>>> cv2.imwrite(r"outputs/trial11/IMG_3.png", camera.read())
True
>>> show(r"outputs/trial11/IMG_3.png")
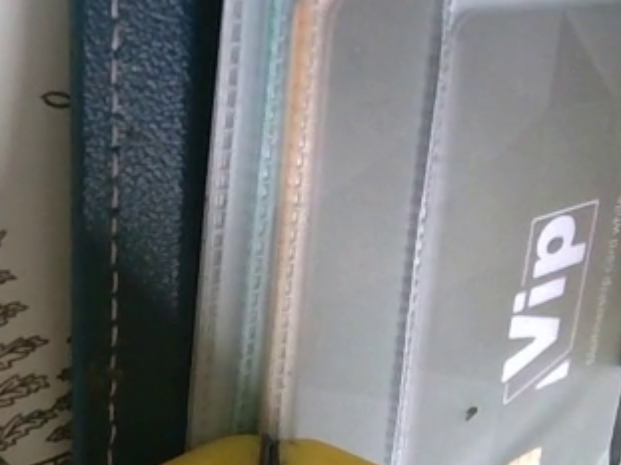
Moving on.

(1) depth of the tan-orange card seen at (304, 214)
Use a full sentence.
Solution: The camera depth at the tan-orange card seen at (304, 214) is 8.2 centimeters.
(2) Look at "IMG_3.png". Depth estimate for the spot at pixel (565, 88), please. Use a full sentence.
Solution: Measured from the camera, the spot at pixel (565, 88) is 10.2 centimeters away.
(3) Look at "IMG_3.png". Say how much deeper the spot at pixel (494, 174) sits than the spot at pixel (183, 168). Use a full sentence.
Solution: Compared with the spot at pixel (183, 168), the spot at pixel (494, 174) is farther from the lens by 2.2 centimeters.
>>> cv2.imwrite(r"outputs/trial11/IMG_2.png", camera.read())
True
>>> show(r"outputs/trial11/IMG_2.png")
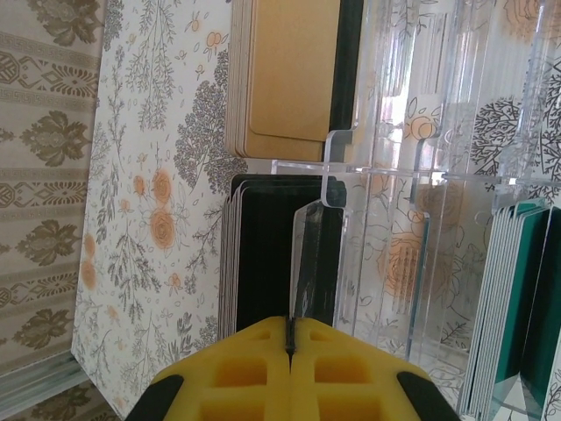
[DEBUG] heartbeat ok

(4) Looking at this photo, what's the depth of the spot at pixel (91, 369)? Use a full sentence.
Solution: From where the picture was taken, the spot at pixel (91, 369) is about 46.3 centimeters away.
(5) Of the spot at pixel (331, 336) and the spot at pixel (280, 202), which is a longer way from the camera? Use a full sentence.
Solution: In this photo, of the spot at pixel (331, 336) and the spot at pixel (280, 202), the more distant one is the spot at pixel (280, 202).
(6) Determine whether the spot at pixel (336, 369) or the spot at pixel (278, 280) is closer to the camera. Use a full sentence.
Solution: Checking the spot at pixel (336, 369) against the spot at pixel (278, 280), the one with less depth is the spot at pixel (336, 369).
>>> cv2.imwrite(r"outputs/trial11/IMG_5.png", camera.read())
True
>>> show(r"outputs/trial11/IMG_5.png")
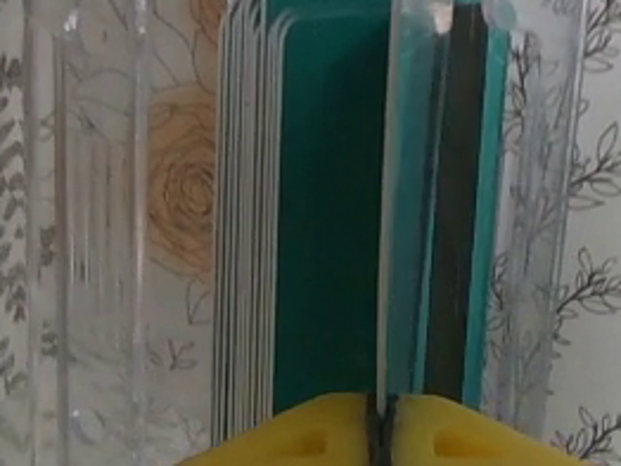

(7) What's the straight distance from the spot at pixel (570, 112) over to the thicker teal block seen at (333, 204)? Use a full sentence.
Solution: The straight-line distance between the spot at pixel (570, 112) and the thicker teal block seen at (333, 204) is 5.3 centimeters.
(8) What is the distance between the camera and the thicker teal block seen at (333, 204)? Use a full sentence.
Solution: Seen from the camera, the thicker teal block seen at (333, 204) lies at a depth of 11.2 centimeters.
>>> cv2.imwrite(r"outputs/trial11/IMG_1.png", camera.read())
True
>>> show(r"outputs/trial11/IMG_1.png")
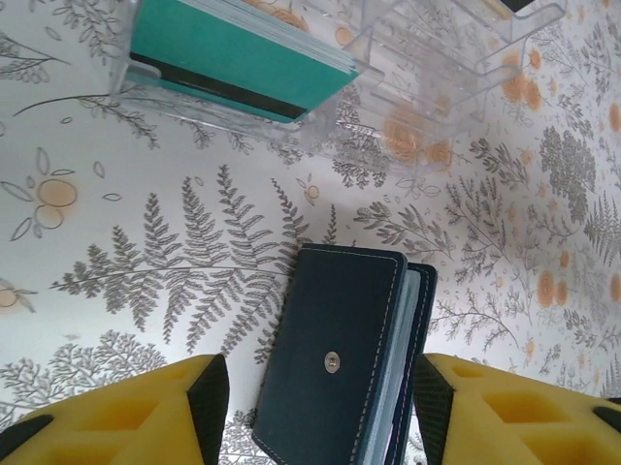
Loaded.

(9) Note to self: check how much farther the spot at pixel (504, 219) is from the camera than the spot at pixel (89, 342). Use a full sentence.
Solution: Relative to the spot at pixel (89, 342), the spot at pixel (504, 219) is further back by 19.3 centimeters.
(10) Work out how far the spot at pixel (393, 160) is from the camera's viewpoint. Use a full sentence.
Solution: The depth of the spot at pixel (393, 160) is 26.1 centimeters.
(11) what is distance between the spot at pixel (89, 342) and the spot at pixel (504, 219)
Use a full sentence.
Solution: Going straight from the spot at pixel (89, 342) to the spot at pixel (504, 219) covers 33.7 centimeters.
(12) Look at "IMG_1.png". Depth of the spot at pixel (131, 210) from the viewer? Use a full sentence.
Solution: The distance from the camera to the spot at pixel (131, 210) is 16.5 centimeters.
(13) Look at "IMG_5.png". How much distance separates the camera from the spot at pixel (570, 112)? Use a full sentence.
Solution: The spot at pixel (570, 112) sits 14.5 centimeters from the camera.
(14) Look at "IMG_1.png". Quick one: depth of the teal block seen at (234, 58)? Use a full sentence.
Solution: The distance from the camera to the teal block seen at (234, 58) is 15.1 centimeters.
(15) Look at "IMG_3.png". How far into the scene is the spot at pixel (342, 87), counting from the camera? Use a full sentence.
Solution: Looking through the camera, the spot at pixel (342, 87) is about 7.9 centimeters away.
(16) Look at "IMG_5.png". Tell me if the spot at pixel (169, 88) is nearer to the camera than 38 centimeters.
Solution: Yep
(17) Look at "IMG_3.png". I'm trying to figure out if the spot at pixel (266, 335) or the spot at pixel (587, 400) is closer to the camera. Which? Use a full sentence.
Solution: Looking at the spot at pixel (266, 335) and the spot at pixel (587, 400), what sits nearer the lens is the spot at pixel (266, 335).
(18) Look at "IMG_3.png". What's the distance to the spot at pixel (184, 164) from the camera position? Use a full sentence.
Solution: The range from the camera to the spot at pixel (184, 164) is 7.7 centimeters.
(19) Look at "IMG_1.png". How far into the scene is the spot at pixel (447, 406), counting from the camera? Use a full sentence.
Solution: The camera is separated from the spot at pixel (447, 406) by 7.0 centimeters.
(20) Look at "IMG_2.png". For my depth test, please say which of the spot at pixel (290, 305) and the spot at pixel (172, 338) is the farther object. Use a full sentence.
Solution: Given the spot at pixel (290, 305) and the spot at pixel (172, 338), the farther one from the lens is the spot at pixel (172, 338).
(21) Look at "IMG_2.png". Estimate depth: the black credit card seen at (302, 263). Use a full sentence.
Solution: Measured from the camera, the black credit card seen at (302, 263) is 12.6 centimeters away.
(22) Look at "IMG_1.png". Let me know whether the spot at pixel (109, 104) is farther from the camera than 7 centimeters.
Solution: Yep
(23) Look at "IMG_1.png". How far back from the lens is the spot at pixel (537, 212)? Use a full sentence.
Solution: The spot at pixel (537, 212) lies at roughly 38.8 centimeters from the camera.
